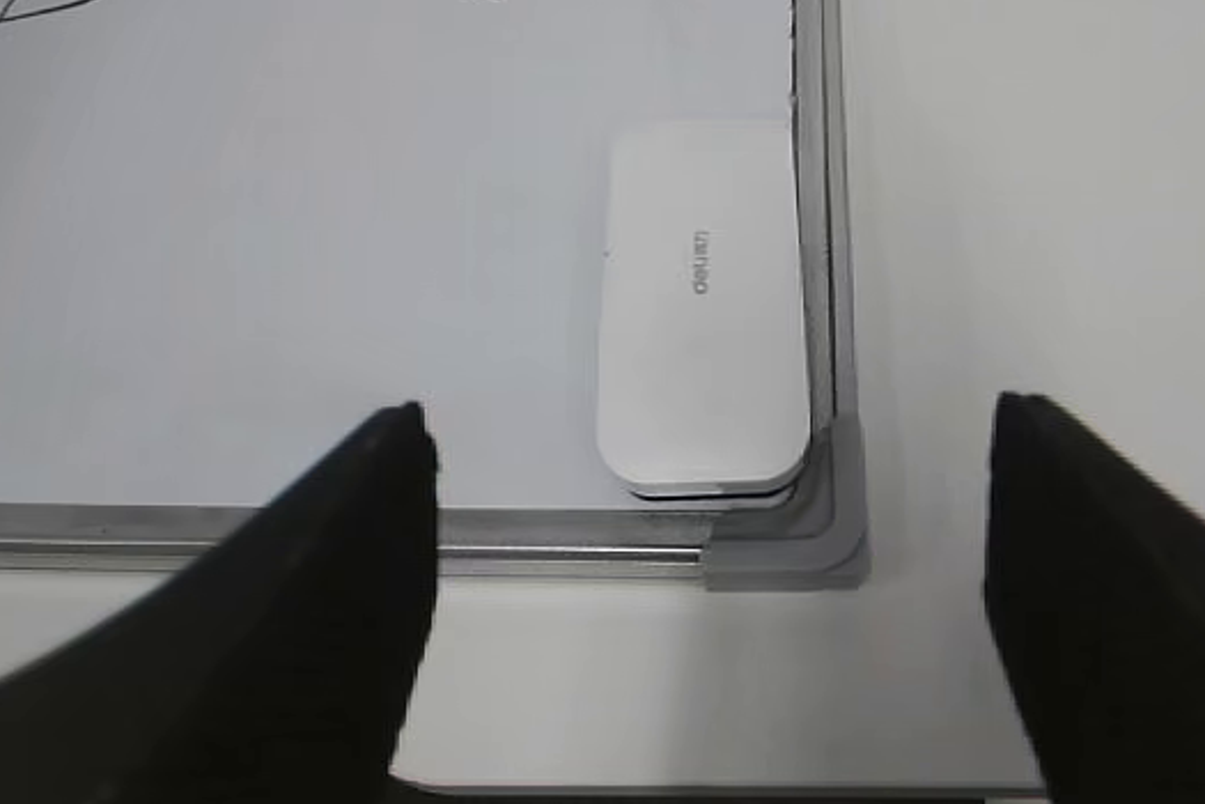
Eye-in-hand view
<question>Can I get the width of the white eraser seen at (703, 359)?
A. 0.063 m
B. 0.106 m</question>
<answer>A</answer>
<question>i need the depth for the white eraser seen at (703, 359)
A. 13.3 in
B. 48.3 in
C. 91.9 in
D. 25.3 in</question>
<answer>A</answer>
